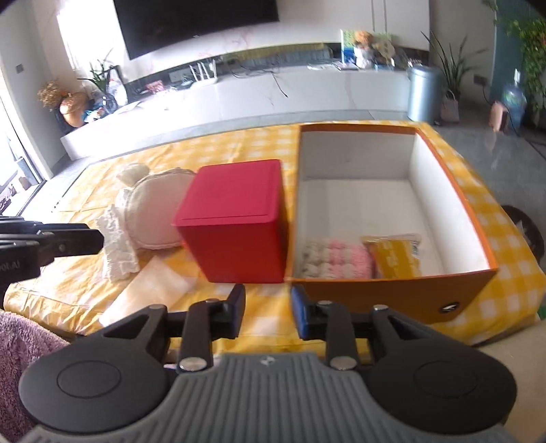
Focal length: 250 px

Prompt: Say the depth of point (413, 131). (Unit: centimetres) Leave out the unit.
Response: 36.9

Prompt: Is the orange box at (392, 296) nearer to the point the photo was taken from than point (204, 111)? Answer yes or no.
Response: yes

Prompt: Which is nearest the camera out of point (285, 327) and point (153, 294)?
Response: point (285, 327)

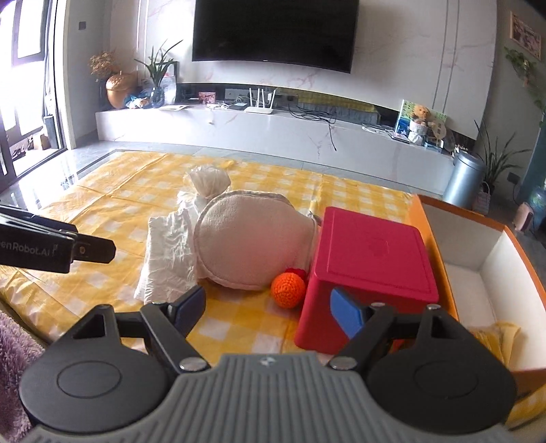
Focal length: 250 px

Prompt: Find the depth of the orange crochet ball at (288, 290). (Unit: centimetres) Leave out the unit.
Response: 27.9

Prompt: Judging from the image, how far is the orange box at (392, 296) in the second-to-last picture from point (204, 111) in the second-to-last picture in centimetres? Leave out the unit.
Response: 187.3

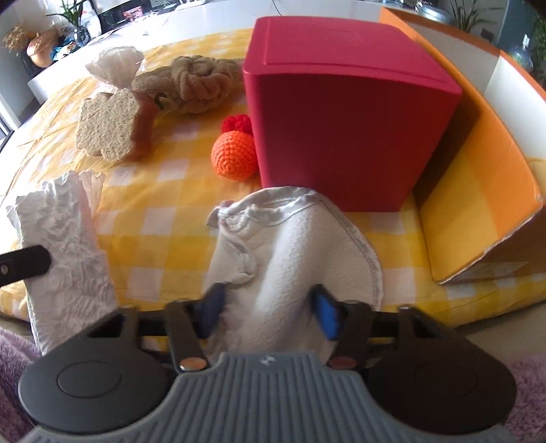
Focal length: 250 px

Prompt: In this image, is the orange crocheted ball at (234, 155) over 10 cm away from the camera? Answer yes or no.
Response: yes

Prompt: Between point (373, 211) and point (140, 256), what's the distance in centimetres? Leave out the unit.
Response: 18.2

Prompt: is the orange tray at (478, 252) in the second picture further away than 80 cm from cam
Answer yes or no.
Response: no

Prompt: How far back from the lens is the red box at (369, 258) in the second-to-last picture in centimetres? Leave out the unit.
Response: 21.5

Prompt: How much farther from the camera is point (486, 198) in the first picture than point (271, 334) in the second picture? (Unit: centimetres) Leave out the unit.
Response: 10.6

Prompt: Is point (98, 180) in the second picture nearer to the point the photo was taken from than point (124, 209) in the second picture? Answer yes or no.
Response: no

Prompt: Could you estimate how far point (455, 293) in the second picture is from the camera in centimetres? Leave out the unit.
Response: 33.2

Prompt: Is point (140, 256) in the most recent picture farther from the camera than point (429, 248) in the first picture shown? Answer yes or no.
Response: no

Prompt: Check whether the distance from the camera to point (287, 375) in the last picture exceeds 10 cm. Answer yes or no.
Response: no

